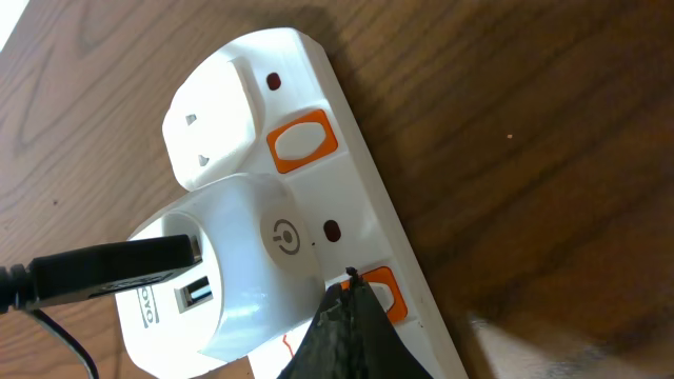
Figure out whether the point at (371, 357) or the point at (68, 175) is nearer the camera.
the point at (371, 357)

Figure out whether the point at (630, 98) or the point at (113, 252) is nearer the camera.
the point at (113, 252)

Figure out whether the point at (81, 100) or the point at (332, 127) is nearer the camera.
the point at (332, 127)

